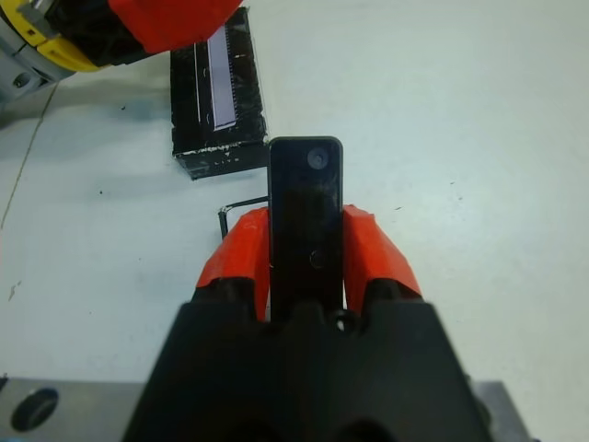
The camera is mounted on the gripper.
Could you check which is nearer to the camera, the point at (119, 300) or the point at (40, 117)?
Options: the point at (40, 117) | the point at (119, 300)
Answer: the point at (119, 300)
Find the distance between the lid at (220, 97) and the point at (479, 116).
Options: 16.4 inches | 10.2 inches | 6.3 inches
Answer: 6.3 inches
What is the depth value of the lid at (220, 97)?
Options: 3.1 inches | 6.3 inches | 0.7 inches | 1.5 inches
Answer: 6.3 inches
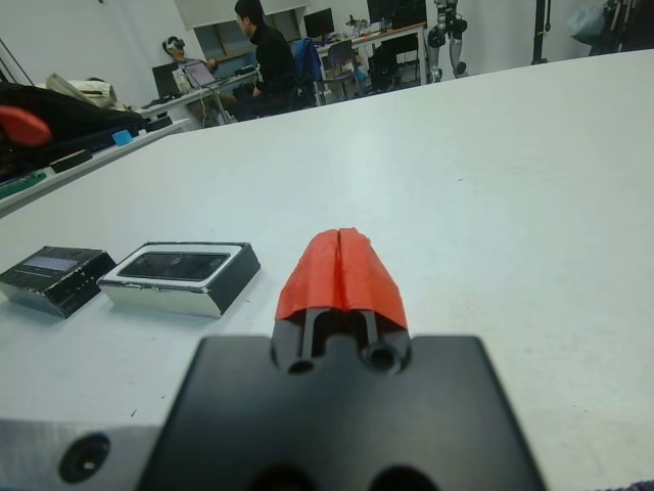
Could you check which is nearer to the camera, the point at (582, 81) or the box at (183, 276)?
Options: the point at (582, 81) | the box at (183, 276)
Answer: the box at (183, 276)
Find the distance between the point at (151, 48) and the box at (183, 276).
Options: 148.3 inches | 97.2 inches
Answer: 148.3 inches
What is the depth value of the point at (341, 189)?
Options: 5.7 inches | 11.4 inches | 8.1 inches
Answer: 11.4 inches
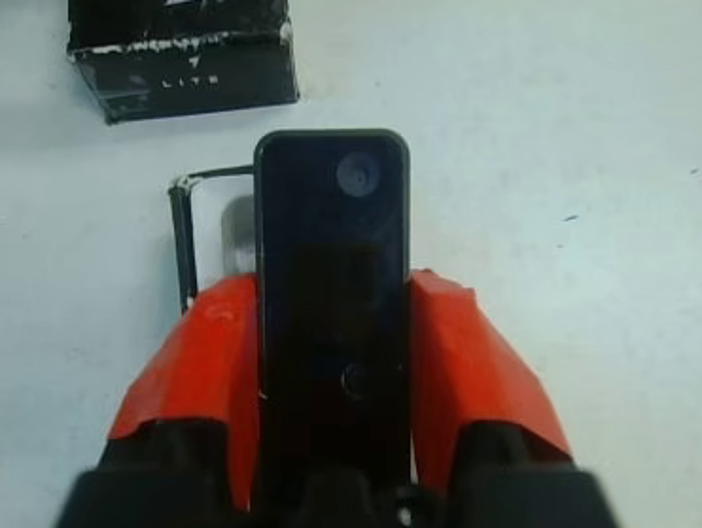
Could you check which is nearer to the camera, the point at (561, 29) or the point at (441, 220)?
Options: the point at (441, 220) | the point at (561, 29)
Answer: the point at (441, 220)
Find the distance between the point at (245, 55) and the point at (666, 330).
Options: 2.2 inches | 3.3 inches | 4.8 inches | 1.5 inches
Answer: 4.8 inches
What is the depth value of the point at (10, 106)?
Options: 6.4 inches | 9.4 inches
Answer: 6.4 inches
